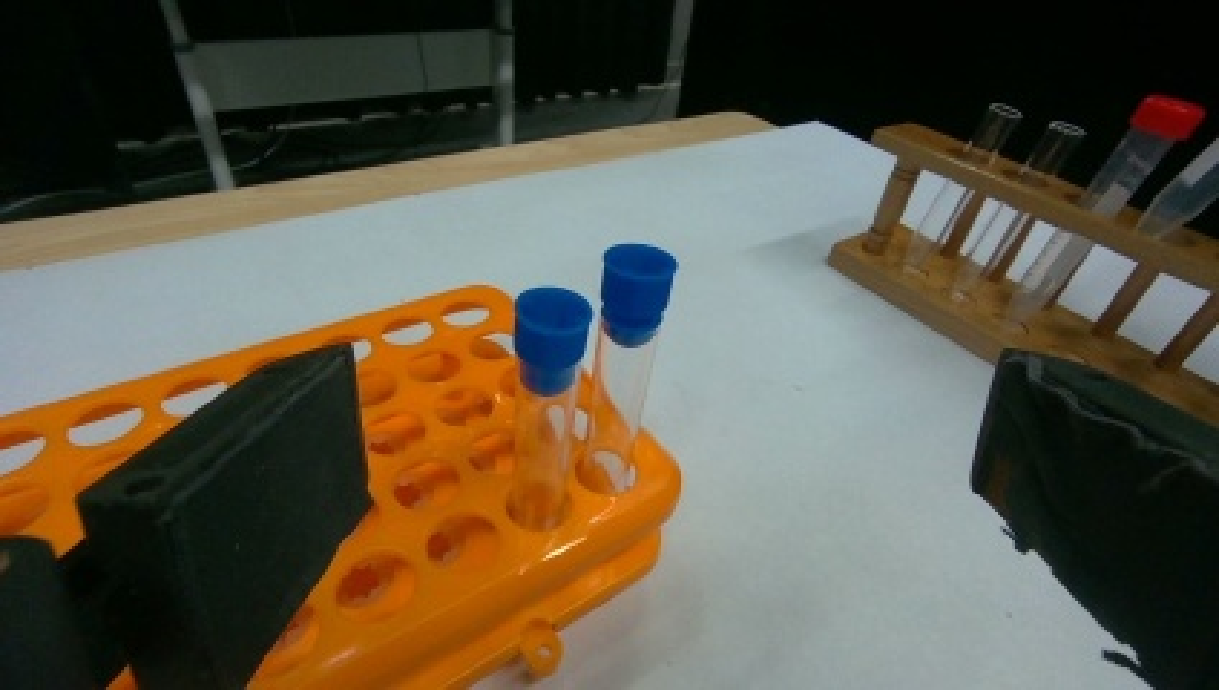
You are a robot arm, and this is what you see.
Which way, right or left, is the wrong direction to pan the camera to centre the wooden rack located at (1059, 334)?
left
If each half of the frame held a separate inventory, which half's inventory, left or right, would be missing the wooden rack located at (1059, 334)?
left
